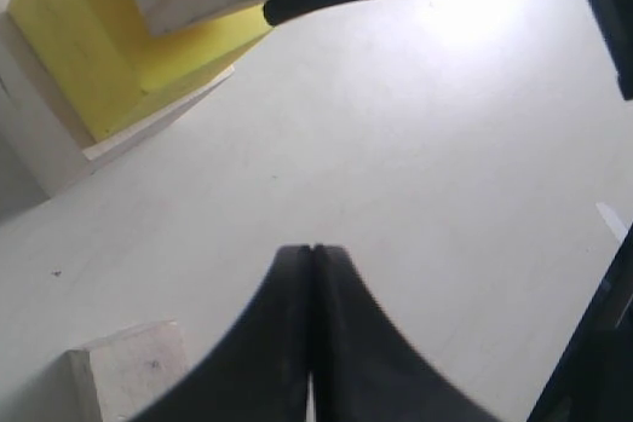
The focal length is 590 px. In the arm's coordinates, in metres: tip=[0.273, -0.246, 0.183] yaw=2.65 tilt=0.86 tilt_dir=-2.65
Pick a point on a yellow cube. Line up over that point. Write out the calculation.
Yellow cube: at (73, 6)
Where the gripper would land: (80, 313)
Offset right in the image ≈ -0.042 m
Offset up in the image ≈ 0.087 m
Image right, in the arm's axes = (cos(yaw), sin(yaw)) = (cos(2.65), sin(2.65)) = (-0.882, 0.472)
Image up, in the arm's axes = (-sin(yaw), cos(yaw)) = (-0.472, -0.882)
Move = offset right × image right + offset up × image up = -0.042 × (-0.882, 0.472) + 0.087 × (-0.472, -0.882) = (-0.004, -0.097) m
Target = tip + move = (0.273, -0.246) + (-0.004, -0.097) = (0.269, -0.343) m
Distance to move = √((-0.004)² + (-0.097)²) = 0.097 m
Lined up to begin with (within 0.02 m)? 0.097 ≥ 0.02, so no
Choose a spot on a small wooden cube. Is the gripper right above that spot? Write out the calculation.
Small wooden cube: at (124, 370)
Where the gripper would land: (80, 313)
Offset right in the image ≈ 0.011 m
Offset up in the image ≈ -0.023 m
Image right, in the arm's axes = (cos(yaw), sin(yaw)) = (cos(2.65), sin(2.65)) = (-0.882, 0.472)
Image up, in the arm's axes = (-sin(yaw), cos(yaw)) = (-0.472, -0.882)
Move = offset right × image right + offset up × image up = 0.011 × (-0.882, 0.472) + (-0.023) × (-0.472, -0.882) = (0.001, 0.025) m
Target = tip + move = (0.273, -0.246) + (0.001, 0.025) = (0.274, -0.221) m
Distance to move = √(0.001² + 0.025²) = 0.025 m
Lined up (within 0.02 m)? 0.025 ≥ 0.02, so no
